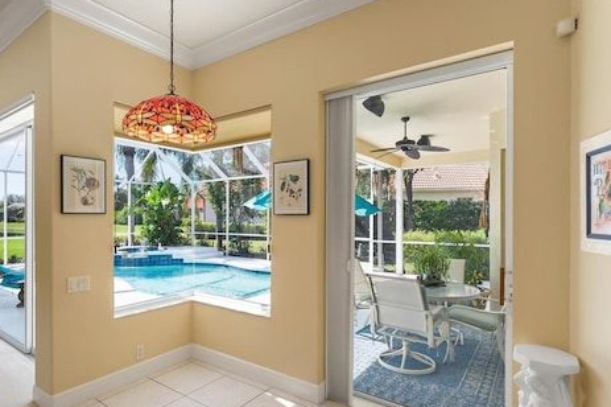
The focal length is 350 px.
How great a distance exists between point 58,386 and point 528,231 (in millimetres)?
3257

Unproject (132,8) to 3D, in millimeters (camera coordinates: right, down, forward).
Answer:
(-1391, -1545, 2707)

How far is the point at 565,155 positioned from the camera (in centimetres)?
199

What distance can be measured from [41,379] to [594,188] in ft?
12.0

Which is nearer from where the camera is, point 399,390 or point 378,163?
point 399,390

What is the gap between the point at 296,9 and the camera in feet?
9.26

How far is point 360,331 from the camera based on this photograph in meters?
4.34

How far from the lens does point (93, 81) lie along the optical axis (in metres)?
2.65

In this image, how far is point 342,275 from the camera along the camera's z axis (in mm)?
2745

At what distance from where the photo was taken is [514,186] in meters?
2.12

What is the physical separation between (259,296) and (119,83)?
2280 mm

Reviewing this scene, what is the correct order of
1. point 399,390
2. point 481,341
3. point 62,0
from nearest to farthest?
point 62,0 < point 399,390 < point 481,341

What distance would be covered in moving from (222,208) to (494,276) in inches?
112

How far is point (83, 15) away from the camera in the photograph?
2.57 metres

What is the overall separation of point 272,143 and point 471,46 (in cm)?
151

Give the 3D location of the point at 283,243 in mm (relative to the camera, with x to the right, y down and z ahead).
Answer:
(-206, 346, 2911)

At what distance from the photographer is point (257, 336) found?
9.81ft

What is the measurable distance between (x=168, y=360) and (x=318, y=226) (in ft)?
6.48

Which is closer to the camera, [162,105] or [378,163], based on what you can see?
[162,105]

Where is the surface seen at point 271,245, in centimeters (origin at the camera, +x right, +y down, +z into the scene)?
(-32, 37, 300)

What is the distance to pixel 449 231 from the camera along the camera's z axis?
12.1 ft

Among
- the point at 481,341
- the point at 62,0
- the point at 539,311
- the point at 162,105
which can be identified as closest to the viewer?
the point at 162,105

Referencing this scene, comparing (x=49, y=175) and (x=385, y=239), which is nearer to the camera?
(x=49, y=175)
